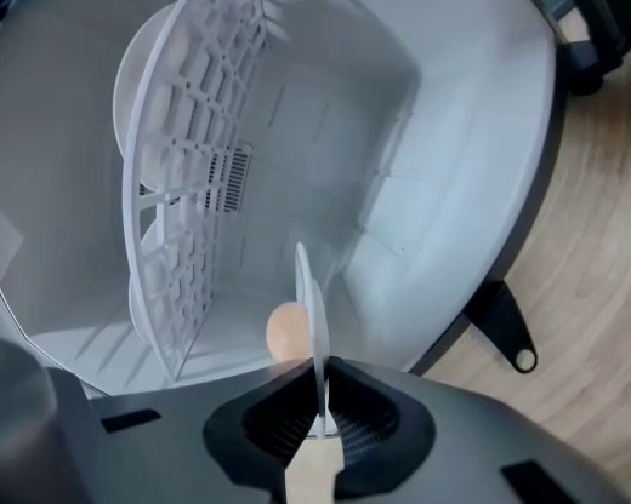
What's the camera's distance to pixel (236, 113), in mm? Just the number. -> 174
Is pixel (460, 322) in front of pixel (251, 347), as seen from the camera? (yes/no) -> yes
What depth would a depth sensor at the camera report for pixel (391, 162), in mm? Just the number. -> 167
